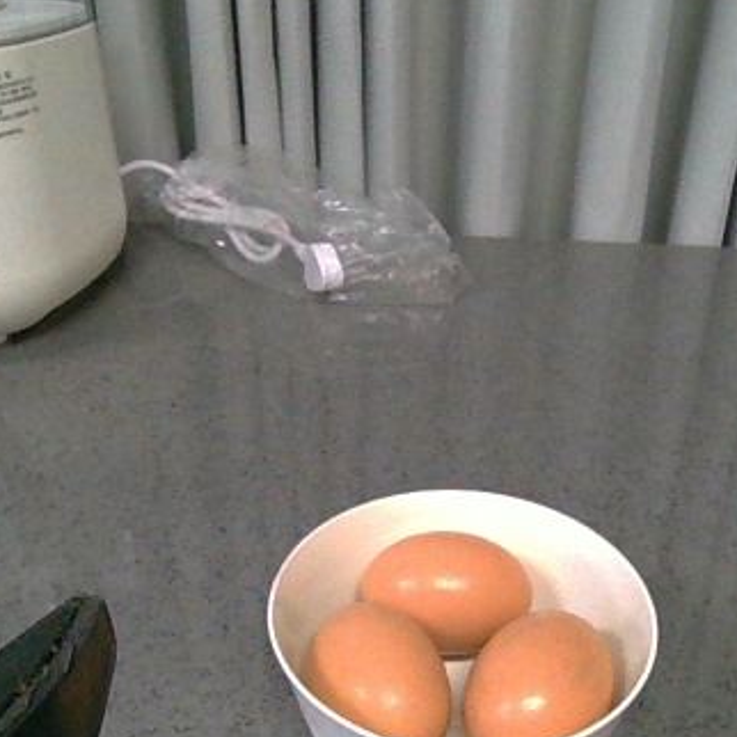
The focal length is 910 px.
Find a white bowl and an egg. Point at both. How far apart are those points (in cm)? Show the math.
White bowl: pixel (582, 575), depth ≈ 31.0 cm
Egg: pixel (541, 680), depth ≈ 25.5 cm
Gap in the image plane ≈ 3.1 cm
Depth gap = 31.0 - 25.5 = 5.5 cm
Straight-line distance = sqrt(gap in the image plane^2 + depth gap^2) = sqrt(3.1^2 + 5.5^2) = 6.3 cm
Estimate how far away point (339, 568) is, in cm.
31.4
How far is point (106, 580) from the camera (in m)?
0.36
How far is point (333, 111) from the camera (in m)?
0.68
